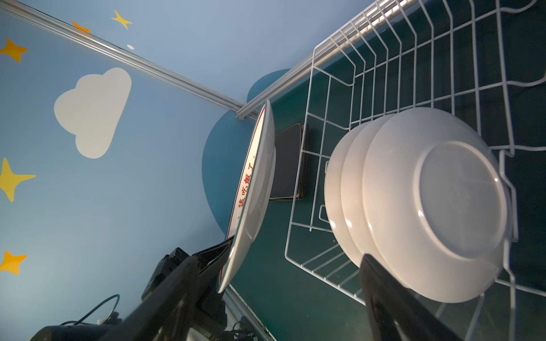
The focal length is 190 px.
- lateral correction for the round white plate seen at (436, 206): Right.
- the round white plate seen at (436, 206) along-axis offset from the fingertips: 8 centimeters.
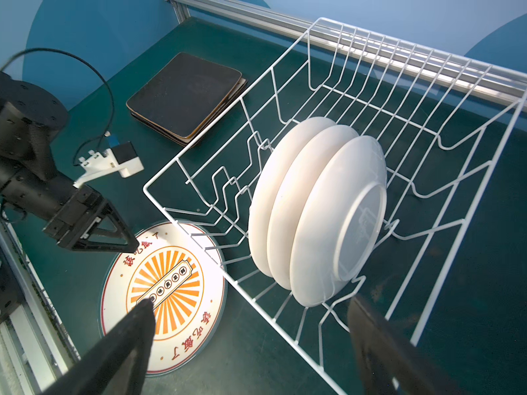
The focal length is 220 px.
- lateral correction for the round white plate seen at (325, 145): Right.
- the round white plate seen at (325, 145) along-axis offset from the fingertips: 15 centimeters.
